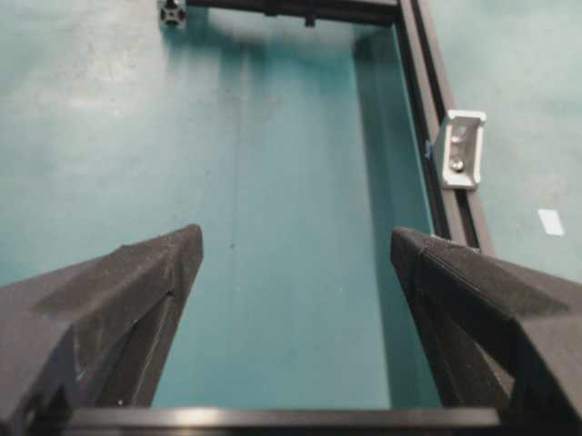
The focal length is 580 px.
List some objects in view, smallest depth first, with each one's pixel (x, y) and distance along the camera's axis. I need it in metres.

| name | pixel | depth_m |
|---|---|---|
| silver metal corner bracket | [456, 151] | 0.299 |
| white paper piece | [550, 220] | 0.332 |

